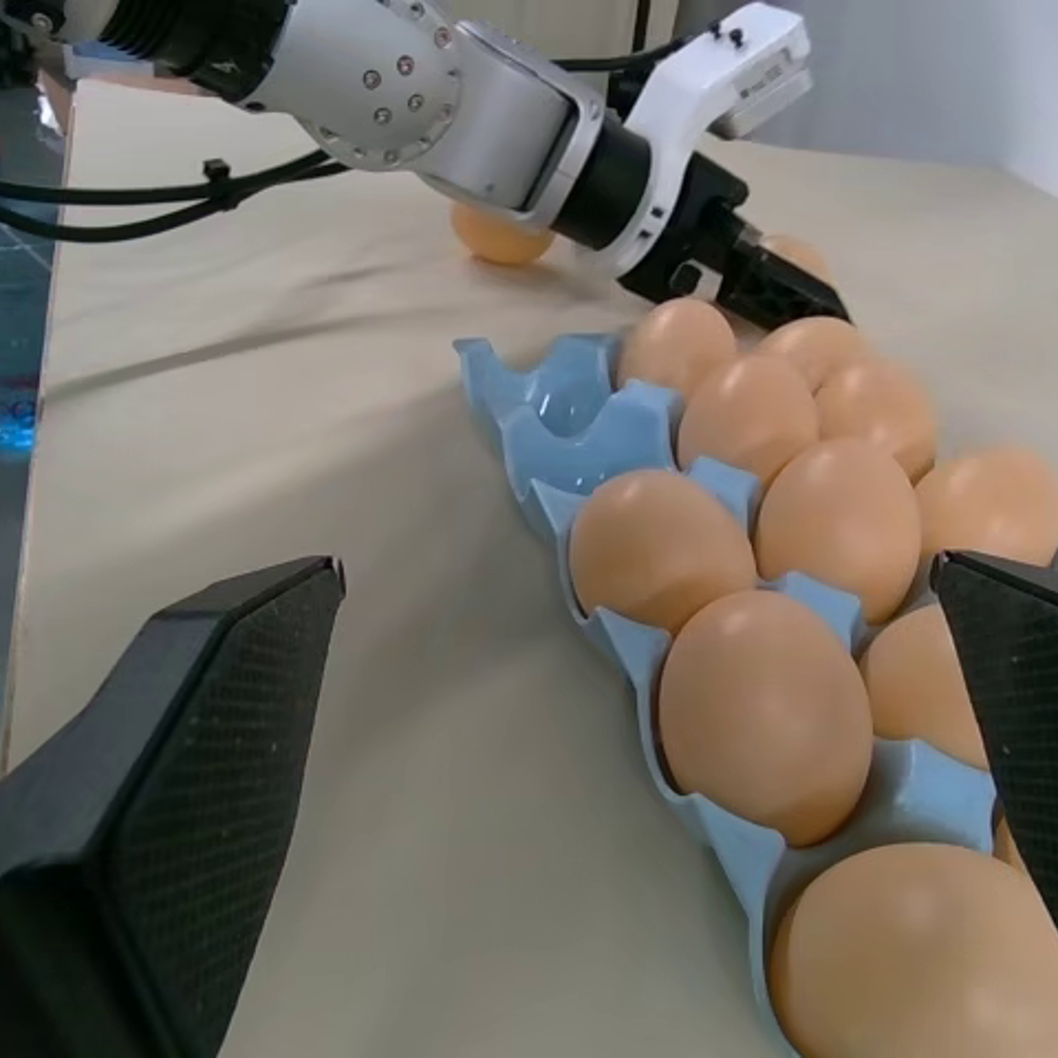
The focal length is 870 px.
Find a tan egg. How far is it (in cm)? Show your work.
Pixel: (838, 519)
Edges: (770, 490), (916, 553)
Size in the image = √((916 − 770)² + (553 − 490)²) = 159 px
Actual size ≈ 4.1 cm
Depth = focal length × actual size / size in the image = 870 × 4.1 / 159 = 22.4 cm
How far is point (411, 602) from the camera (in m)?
0.23
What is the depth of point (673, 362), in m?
0.28
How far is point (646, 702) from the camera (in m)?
0.18
